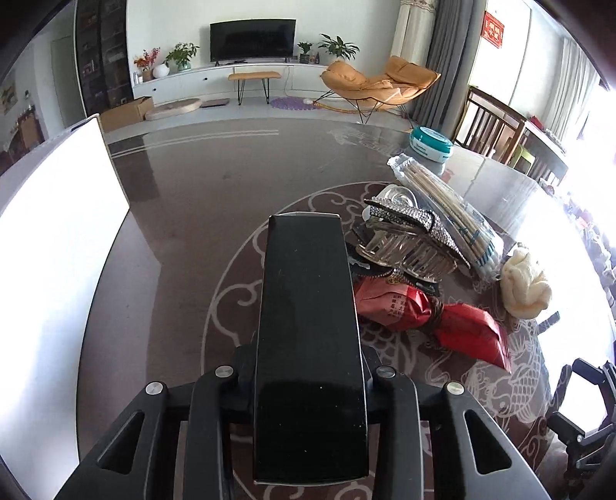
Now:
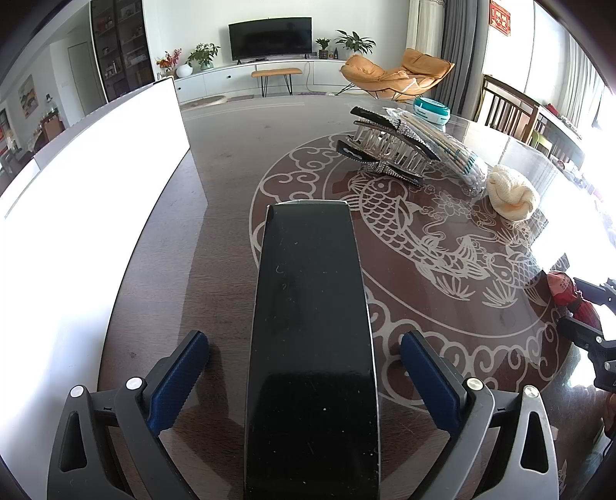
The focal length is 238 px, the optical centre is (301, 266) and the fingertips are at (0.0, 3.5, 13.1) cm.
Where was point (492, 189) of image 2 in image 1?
[509, 287]
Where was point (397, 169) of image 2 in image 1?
[412, 276]
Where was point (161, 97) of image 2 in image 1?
[92, 144]
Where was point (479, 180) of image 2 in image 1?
[494, 270]
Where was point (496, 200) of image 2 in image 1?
[510, 300]
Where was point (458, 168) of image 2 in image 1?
[473, 256]
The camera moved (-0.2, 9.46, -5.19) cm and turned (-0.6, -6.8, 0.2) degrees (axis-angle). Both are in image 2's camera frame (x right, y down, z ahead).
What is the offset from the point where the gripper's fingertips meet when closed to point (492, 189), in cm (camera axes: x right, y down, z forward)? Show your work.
Same point in image 1: (509, 287)
Lens distortion: too large to triangulate
Depth by eye ≈ 17.4 cm
Right of the camera ≈ 19.4 cm
Down from the camera ≈ -7.9 cm
Offset = (right, down, depth) − fingertips = (19.4, -7.9, 17.4) − (0.0, 3.5, 13.1) = (19.4, -11.4, 4.3) cm
Would closing now pinch that exact spot? no
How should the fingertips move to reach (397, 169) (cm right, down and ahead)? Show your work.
Same point in image 1: (412, 276)
Lens distortion: too large to triangulate
Depth by eye ≈ 19.5 cm
Right of the camera ≈ 8.9 cm
Down from the camera ≈ -9.1 cm
Offset = (right, down, depth) − fingertips = (8.9, -9.1, 19.5) − (0.0, 3.5, 13.1) = (8.9, -12.6, 6.4) cm
Would closing now pinch that exact spot? no
